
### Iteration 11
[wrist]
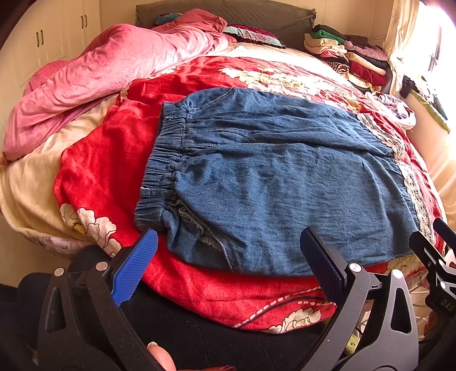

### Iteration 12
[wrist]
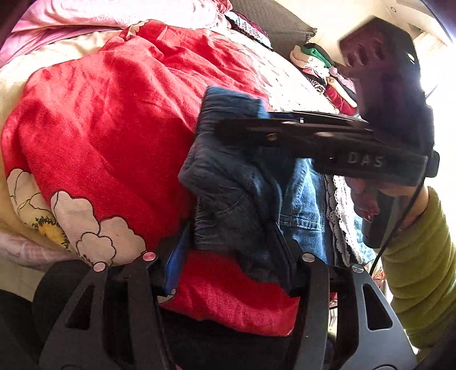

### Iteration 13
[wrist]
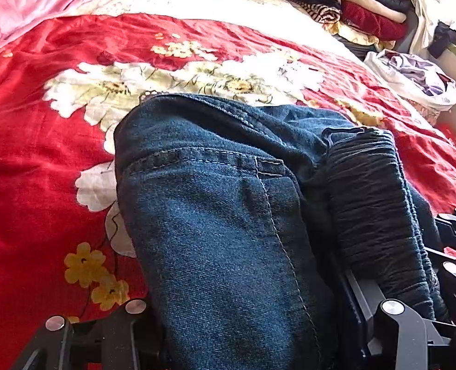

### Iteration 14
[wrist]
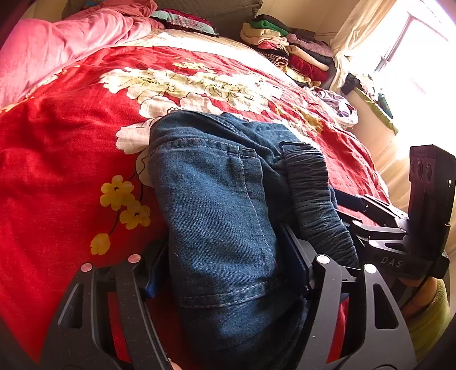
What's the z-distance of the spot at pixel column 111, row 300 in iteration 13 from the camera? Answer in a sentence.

The estimated depth of the spot at pixel column 111, row 300 in iteration 13 from the camera is 15 centimeters.

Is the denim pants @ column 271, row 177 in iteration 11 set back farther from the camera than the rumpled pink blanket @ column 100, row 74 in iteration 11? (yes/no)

no

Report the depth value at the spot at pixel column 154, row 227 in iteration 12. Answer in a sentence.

The depth of the spot at pixel column 154, row 227 in iteration 12 is 10 centimeters.

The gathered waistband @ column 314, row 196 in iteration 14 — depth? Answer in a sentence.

The gathered waistband @ column 314, row 196 in iteration 14 appears at a camera distance of 11 centimeters.

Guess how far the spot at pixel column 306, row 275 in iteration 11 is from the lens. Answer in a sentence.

From where the picture was taken, the spot at pixel column 306, row 275 in iteration 11 is about 15 centimeters away.

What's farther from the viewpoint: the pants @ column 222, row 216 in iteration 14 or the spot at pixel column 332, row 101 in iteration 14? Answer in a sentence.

Comparing the pants @ column 222, row 216 in iteration 14 with the spot at pixel column 332, row 101 in iteration 14, the object at greater depth is the spot at pixel column 332, row 101 in iteration 14.

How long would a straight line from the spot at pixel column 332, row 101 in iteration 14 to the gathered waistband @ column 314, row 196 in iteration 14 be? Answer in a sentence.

The 3D distance between the spot at pixel column 332, row 101 in iteration 14 and the gathered waistband @ column 314, row 196 in iteration 14 comes to 166 centimeters.

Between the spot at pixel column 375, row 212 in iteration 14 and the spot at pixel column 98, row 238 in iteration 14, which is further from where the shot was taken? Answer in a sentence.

Depth comparison of the spot at pixel column 98, row 238 in iteration 14 and the spot at pixel column 375, row 212 in iteration 14: the farther is the spot at pixel column 375, row 212 in iteration 14.

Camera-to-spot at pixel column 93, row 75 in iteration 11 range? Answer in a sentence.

The spot at pixel column 93, row 75 in iteration 11 is at a depth of 27 centimeters.

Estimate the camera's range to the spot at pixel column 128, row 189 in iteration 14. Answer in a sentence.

Along the camera's viewing axis, the spot at pixel column 128, row 189 in iteration 14 is 12 centimeters out.

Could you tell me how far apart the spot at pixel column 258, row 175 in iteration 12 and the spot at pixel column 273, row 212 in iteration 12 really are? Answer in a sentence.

The spot at pixel column 258, row 175 in iteration 12 and the spot at pixel column 273, row 212 in iteration 12 are 3 centimeters apart.

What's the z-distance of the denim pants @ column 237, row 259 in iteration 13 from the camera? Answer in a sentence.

Measured from the camera, the denim pants @ column 237, row 259 in iteration 13 is 9 centimeters away.

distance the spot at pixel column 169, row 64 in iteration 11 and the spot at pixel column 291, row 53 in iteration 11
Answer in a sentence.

Measured in 3D, the distance from the spot at pixel column 169, row 64 in iteration 11 to the spot at pixel column 291, row 53 in iteration 11 is 113 centimeters.

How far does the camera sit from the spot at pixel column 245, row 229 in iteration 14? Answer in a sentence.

By my estimate, the spot at pixel column 245, row 229 in iteration 14 is 9 centimeters from the camera.

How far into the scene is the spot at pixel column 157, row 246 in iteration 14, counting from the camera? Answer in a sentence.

The z-distance from the camera to the spot at pixel column 157, row 246 in iteration 14 is 9 centimeters.

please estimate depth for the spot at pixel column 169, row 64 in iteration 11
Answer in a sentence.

Relative to the camera, the spot at pixel column 169, row 64 in iteration 11 sits at a depth of 48 centimeters.

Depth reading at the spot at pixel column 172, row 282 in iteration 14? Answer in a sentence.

By my estimate, the spot at pixel column 172, row 282 in iteration 14 is 7 centimeters from the camera.

